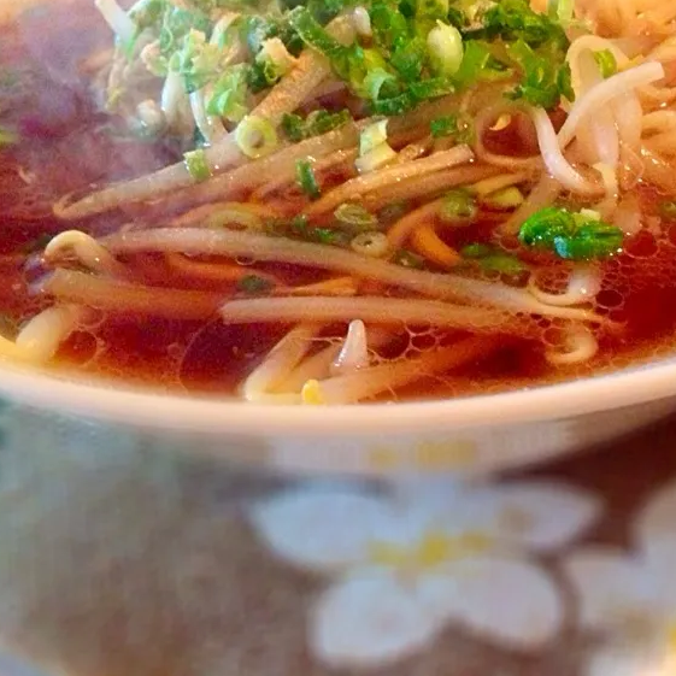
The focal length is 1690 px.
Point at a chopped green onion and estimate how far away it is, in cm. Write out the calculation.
Pixel: (570, 234)
Opposite edges: (521, 225), (622, 244)
Size in the image = sqrt((622 - 521)^2 + (244 - 225)^2) = 103 px
True size ≈ 1.7 cm
Distance = focal length * true size / size in the image = 1690 * 1.7 / 103 = 27.9 cm
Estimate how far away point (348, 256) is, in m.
0.280
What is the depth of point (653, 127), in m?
0.300
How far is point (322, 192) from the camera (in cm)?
28.9
